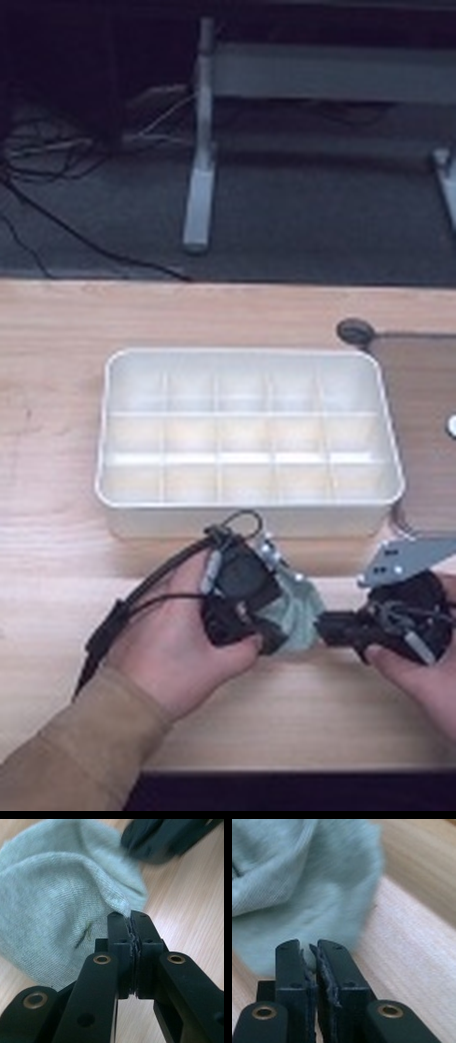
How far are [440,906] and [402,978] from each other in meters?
0.038

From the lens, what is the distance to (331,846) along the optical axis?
111 mm

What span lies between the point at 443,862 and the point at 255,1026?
12.4 cm

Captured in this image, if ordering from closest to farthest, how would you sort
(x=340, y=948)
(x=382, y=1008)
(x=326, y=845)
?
(x=382, y=1008), (x=340, y=948), (x=326, y=845)

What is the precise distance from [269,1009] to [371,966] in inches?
2.87

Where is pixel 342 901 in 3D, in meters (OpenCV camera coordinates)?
(-0.001, -0.011, 0.112)

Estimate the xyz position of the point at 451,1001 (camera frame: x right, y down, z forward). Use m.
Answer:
(0.040, 0.028, 0.123)

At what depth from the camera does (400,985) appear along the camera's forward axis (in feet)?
0.412

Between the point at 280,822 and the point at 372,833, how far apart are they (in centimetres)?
3.4

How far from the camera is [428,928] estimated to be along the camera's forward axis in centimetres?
13.7

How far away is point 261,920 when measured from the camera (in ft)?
0.353

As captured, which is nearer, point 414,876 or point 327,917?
point 327,917

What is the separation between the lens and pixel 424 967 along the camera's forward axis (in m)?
0.129

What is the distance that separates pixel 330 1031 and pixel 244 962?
5.2cm

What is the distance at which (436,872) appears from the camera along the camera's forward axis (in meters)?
0.149

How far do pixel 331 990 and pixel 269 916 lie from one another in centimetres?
5.2

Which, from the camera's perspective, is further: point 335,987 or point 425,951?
point 425,951

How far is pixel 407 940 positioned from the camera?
134 millimetres

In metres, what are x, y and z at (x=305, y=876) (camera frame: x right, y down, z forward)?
(-0.014, -0.020, 0.111)

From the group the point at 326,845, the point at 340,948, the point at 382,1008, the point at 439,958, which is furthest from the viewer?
the point at 439,958

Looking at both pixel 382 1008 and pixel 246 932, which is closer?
pixel 382 1008

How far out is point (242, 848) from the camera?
113 mm

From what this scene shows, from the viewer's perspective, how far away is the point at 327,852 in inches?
4.36
